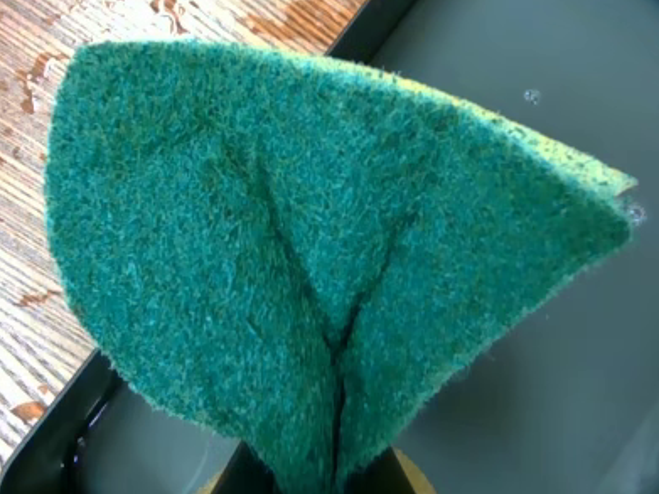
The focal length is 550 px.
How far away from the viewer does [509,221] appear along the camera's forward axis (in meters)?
0.063

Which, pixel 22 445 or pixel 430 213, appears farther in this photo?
pixel 22 445

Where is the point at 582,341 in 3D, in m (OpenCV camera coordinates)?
(0.088, 0.033, 0.192)

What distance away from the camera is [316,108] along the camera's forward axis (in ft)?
0.218

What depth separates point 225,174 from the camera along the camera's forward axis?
70 mm

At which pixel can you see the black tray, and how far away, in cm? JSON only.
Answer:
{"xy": [654, 186], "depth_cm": 19.4}

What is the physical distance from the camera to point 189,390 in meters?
0.072

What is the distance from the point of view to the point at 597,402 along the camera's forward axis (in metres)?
0.192

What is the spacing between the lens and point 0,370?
181mm

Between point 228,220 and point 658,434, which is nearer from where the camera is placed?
point 228,220

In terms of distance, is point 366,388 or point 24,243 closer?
point 366,388

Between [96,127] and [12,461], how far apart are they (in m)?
0.112

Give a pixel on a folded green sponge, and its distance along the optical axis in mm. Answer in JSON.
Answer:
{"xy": [317, 255], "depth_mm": 73}

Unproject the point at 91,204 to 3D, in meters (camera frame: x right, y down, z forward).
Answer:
(-0.031, -0.005, 0.069)

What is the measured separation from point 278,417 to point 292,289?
17 millimetres

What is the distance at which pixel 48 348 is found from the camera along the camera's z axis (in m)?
0.182

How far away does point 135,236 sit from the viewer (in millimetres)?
70

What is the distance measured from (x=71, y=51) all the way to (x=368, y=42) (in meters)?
0.101

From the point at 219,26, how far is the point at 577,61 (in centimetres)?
12.6
